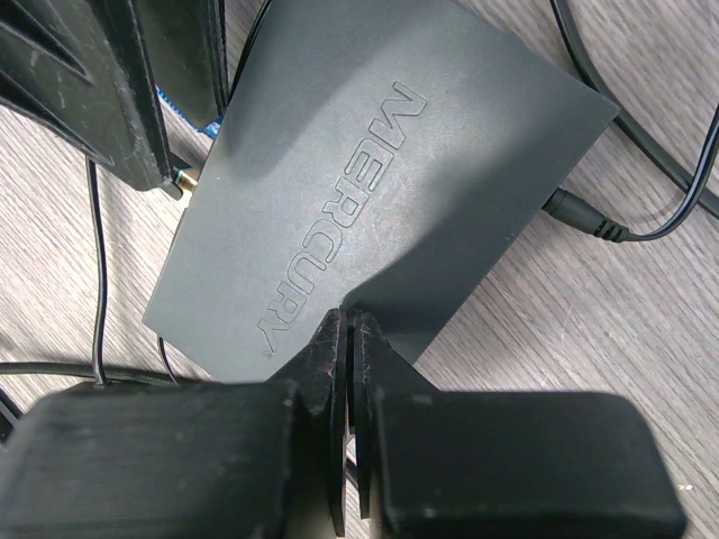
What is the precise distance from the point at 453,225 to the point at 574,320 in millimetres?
62

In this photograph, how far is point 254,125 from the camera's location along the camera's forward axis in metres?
0.141

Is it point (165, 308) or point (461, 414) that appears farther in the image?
point (165, 308)

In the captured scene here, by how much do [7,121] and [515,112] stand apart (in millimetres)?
226

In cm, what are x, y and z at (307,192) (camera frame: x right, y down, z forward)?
(-1.7, -2.5, 14.3)

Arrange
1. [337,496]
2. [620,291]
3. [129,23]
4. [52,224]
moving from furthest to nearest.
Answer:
[52,224] → [620,291] → [129,23] → [337,496]

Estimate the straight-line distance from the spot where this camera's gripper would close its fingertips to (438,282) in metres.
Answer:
0.032

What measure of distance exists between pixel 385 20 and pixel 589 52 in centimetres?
6.2

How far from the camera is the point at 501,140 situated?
12.1 cm

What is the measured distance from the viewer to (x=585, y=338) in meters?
0.156

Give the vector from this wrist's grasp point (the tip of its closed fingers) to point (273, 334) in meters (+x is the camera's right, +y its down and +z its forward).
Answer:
(-0.030, 0.006, 0.015)

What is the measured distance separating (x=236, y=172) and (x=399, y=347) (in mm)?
81

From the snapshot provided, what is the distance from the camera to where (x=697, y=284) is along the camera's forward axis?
0.141 m

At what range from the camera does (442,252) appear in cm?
13.6

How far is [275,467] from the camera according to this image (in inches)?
1.34

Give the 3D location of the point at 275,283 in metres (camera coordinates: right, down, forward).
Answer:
(-0.030, 0.005, 0.157)

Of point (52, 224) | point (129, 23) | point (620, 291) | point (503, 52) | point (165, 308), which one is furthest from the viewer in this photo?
point (52, 224)

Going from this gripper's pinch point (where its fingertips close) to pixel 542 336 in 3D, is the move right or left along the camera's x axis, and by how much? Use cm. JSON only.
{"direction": "right", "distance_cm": 6.9}

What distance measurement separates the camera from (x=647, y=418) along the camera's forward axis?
0.158 m

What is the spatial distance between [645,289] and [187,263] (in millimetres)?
162

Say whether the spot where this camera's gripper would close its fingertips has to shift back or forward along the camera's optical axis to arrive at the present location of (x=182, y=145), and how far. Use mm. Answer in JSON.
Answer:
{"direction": "forward", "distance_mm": 31}

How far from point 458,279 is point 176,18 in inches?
4.41

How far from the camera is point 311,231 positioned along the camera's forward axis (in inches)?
5.75

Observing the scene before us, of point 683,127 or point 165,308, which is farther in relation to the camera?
point 165,308

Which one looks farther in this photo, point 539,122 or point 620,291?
point 620,291

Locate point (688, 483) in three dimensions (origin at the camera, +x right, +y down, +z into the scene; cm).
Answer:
(12.1, 7.9, 16.1)

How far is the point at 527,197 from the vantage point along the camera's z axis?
12.4 cm
